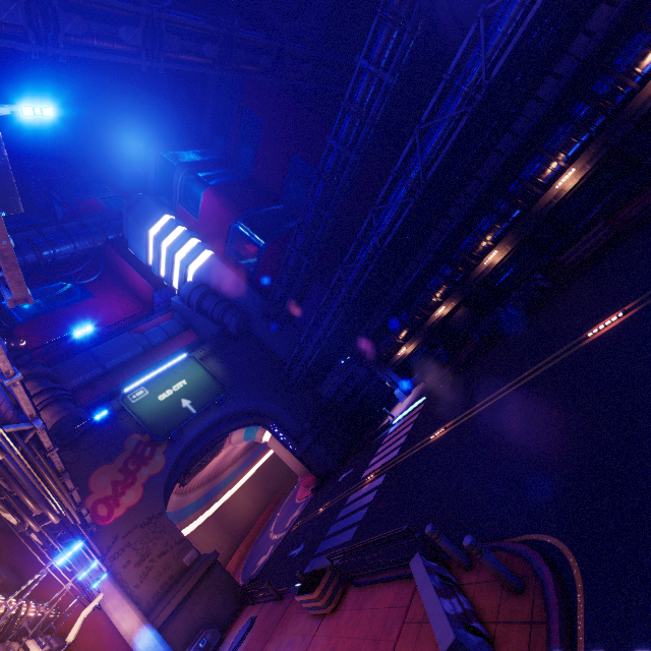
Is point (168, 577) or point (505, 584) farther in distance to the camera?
point (168, 577)

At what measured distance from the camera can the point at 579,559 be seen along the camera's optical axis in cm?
514

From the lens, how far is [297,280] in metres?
32.2

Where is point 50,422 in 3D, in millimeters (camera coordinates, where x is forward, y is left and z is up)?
(21984, 18584, -6561)

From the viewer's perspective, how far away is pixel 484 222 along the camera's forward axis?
64.0ft

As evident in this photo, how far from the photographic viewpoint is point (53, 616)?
1967 centimetres

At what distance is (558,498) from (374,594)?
591cm

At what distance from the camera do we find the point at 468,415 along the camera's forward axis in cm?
1354

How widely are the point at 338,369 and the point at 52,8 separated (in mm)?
28697

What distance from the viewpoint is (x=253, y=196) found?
39906 mm

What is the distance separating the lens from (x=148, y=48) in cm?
1722

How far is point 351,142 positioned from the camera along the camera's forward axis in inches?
948

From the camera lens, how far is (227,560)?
43938 mm

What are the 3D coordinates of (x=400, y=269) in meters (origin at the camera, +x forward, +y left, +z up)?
(24.95, -5.73, 4.33)

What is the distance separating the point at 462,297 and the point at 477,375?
24.2 feet

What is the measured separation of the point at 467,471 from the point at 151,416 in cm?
2653

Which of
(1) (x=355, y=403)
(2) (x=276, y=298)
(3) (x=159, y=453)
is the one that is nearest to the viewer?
(3) (x=159, y=453)

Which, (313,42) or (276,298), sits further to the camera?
(313,42)

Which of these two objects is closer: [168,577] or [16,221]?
[168,577]

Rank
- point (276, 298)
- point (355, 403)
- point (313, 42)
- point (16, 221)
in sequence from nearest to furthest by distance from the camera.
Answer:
point (355, 403) < point (276, 298) < point (313, 42) < point (16, 221)

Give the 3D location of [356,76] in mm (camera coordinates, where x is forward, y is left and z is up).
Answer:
(21375, -2037, 16332)

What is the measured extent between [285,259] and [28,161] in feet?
152

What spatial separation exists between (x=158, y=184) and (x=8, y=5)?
31151 millimetres
